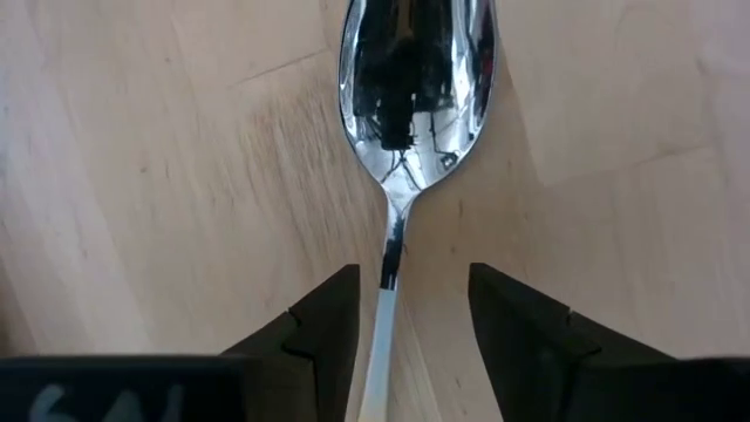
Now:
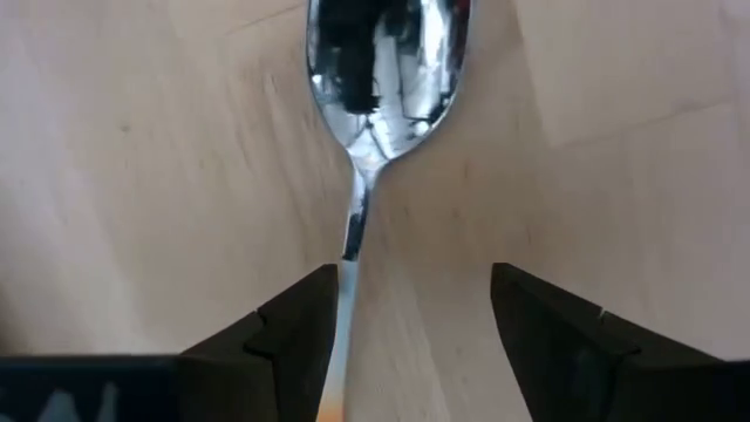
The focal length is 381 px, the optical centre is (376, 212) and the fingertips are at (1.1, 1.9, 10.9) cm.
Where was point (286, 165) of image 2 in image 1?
[292, 201]
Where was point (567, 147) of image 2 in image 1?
[558, 187]
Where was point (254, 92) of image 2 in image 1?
[264, 134]
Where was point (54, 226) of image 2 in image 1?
[69, 245]
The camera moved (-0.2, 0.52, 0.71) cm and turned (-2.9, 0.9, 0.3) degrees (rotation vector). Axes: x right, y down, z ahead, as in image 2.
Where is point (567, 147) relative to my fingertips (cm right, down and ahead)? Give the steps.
Match in image 1: (558, 187)
Lens distortion: small
Without the rotation = (558, 187) rotated by (2.9, -0.9, -0.3) degrees = (551, 167)
Shift in y = 167 - 147 = 20 px
Pixels from centre = 167 - 212 = -45 px
Depth = (focal length * move down - pixels from centre * move ahead) / shift = (381 * 0.52 - (-45) * 0.71) / 20 = (198.12 - (-31.95)) / 20 = 230.07 / 20 = 11.5 cm
Right of the camera = (x - centre x) * depth / focal length = (567 - 376) * 11.5 / 381 = 5.8 cm
Down from the camera = (y - centre y) * depth / focal length = (147 - 212) * 11.5 / 381 = -2.0 cm
From the fingertips = (right, down, depth) - fingertips = (5.8, -2.0, 11.5) - (1.1, 1.9, 10.9) = (4.7, -3.9, 0.6) cm
Would the fingertips close on that exact spot? no
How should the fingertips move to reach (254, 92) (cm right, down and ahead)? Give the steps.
Match in image 1: (264, 134)
Lens distortion: small
Without the rotation = (264, 134) rotated by (2.9, -0.9, -0.3) degrees = (256, 114)
Shift in y = 114 - 92 = 22 px
Pixels from centre = 114 - 212 = -98 px
Depth = (focal length * move down - pixels from centre * move ahead) / shift = (381 * 0.52 - (-98) * 0.71) / 22 = (198.12 - (-69.58)) / 22 = 267.7 / 22 = 12.2 cm
Right of the camera = (x - centre x) * depth / focal length = (254 - 376) * 12.2 / 381 = -3.9 cm
Down from the camera = (y - centre y) * depth / focal length = (92 - 212) * 12.2 / 381 = -3.8 cm
From the fingertips = (right, down, depth) - fingertips = (-3.9, -3.8, 12.2) - (1.1, 1.9, 10.9) = (-5.0, -5.7, 1.3) cm
Would the fingertips close on that exact spot? no
